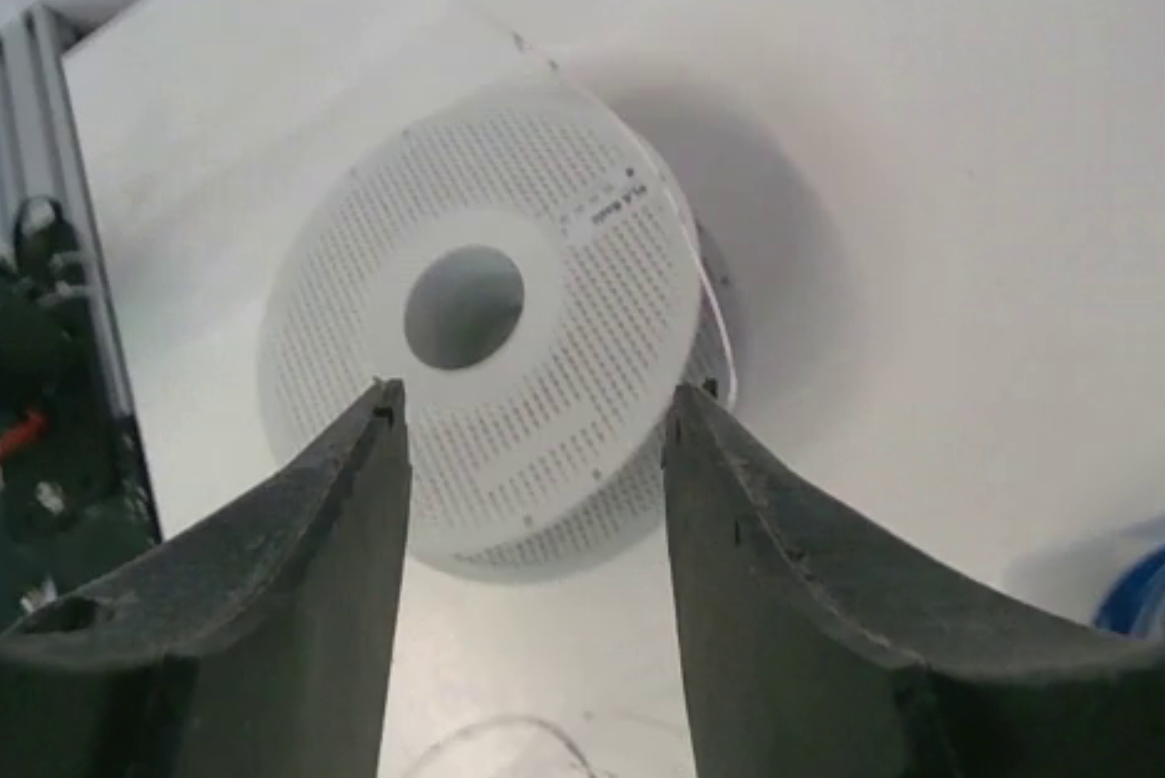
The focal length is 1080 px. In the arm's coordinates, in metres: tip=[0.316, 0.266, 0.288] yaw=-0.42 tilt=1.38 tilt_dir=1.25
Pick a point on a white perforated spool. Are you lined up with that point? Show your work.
White perforated spool: pixel (520, 177)
Where the gripper would land if lowered vertically: (873, 653)
Gap right in the picture ≈ -0.108 m
Gap up in the picture ≈ 0.185 m
Picture right, in the arm's axes = (cos(yaw), sin(yaw)) = (cos(-0.42), sin(-0.42)) = (0.913, -0.408)
Picture up, in the arm's axes = (-sin(yaw), cos(yaw)) = (0.408, 0.913)
Move = gap right × picture right + gap up × picture up = -0.108 × (0.913, -0.408) + 0.185 × (0.408, 0.913) = (-0.023, 0.213) m
New position = tip + move = (0.316, 0.266) + (-0.023, 0.213) = (0.293, 0.479) m
Distance to move = √((-0.023)² + 0.213²) = 0.214 m
Lined up (within 0.02 m)? 0.214 ≥ 0.02, so no
